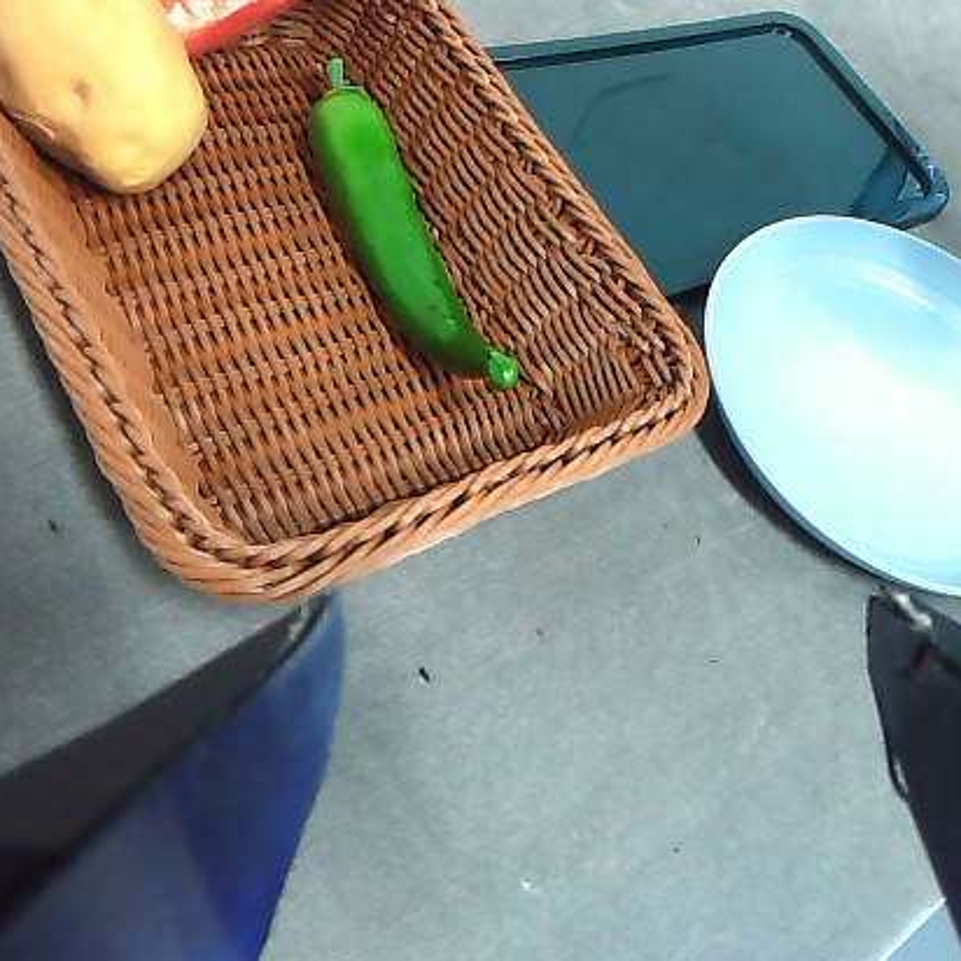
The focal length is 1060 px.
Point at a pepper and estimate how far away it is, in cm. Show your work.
Position in the image: (402, 227)
Opposite edges: (357, 259), (425, 222)
Apparent size = sqrt((425 - 357)^2 + (259 - 222)^2) = 77 px
Actual size: about 2.9 cm
Depth = focal length * actual size / apparent size = 1060 * 2.9 / 77 = 39.9 cm
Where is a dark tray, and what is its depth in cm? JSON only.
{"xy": [721, 129], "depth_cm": 56.0}
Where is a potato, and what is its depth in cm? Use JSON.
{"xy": [78, 54], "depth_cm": 34.6}
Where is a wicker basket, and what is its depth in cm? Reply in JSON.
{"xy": [124, 435], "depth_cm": 28.7}
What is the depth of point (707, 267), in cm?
49.7
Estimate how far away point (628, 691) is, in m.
0.366
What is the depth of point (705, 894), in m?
0.338
